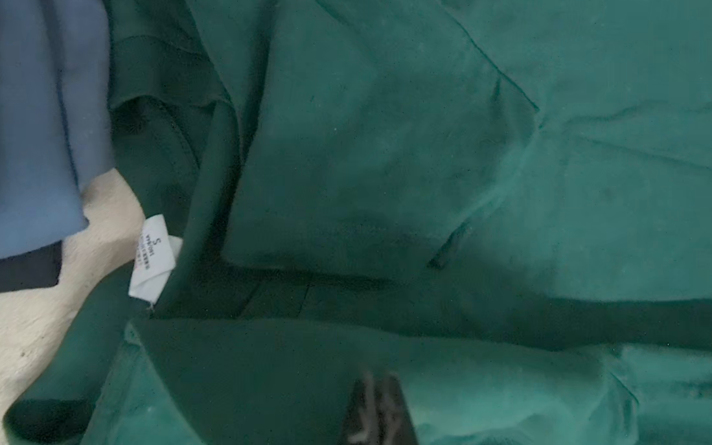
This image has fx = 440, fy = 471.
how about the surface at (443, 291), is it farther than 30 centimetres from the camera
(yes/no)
no
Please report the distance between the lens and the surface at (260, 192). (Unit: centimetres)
The camera is 18.3 centimetres from the surface at (260, 192).
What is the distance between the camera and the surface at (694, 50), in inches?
The camera is 9.7 inches from the surface at (694, 50).
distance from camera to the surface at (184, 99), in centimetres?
Its depth is about 19.3 centimetres.
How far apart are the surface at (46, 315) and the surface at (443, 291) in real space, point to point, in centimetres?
I get 18.0 centimetres.
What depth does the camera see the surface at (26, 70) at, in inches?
Its depth is about 6.3 inches.
